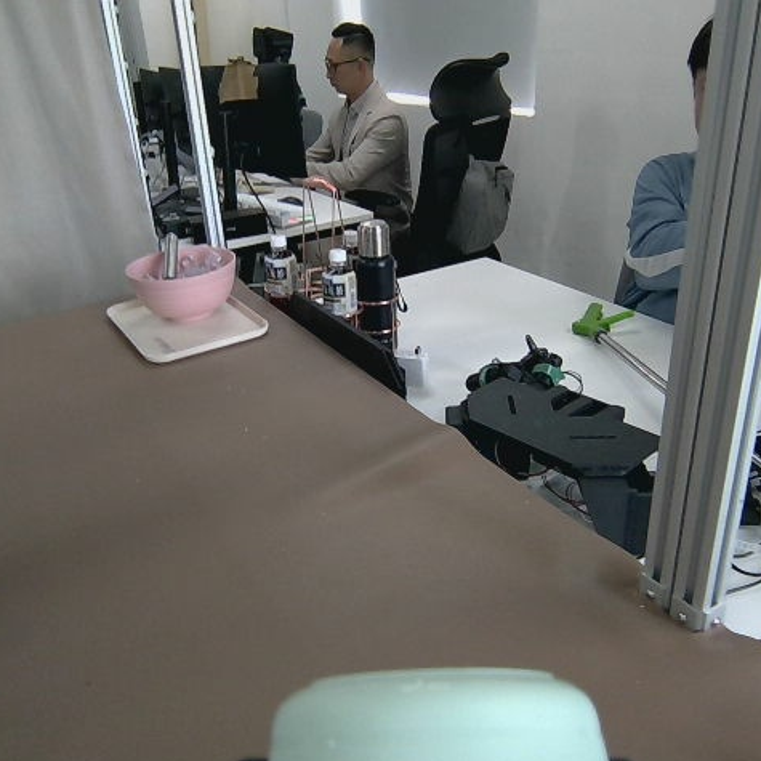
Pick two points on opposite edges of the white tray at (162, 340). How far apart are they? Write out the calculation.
Actual span ≈ 26.5 cm
Edge pixels: (123, 332), (267, 327)
Apparent span = √((267 − 123)² + (332 − 327)²) = 144 px
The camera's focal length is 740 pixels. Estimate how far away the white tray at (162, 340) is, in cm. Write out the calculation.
Distance from the camera = focal length × actual span / apparent span = 740 × 26.5 / 144 = 136.2 cm
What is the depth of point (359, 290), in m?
1.358
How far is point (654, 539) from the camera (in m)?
0.631
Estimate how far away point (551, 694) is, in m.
0.120
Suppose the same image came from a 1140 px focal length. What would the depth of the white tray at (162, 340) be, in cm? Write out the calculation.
Distance from the camera = focal length × actual span / apparent span = 1140 × 26.5 / 144 = 209.8 cm
